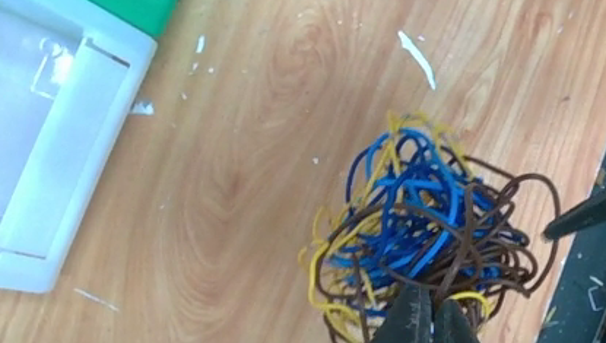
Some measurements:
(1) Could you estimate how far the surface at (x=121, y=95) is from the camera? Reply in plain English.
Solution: The camera is separated from the surface at (x=121, y=95) by 29.6 centimeters.
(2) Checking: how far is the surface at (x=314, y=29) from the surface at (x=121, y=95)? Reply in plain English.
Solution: Taking depth into account, the surface at (x=314, y=29) and the surface at (x=121, y=95) are 9.6 centimeters apart.
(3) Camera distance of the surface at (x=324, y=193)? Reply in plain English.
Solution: The depth of the surface at (x=324, y=193) is 31.9 centimeters.
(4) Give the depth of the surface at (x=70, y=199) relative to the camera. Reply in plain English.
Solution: Along the camera's viewing axis, the surface at (x=70, y=199) is 29.1 centimeters out.
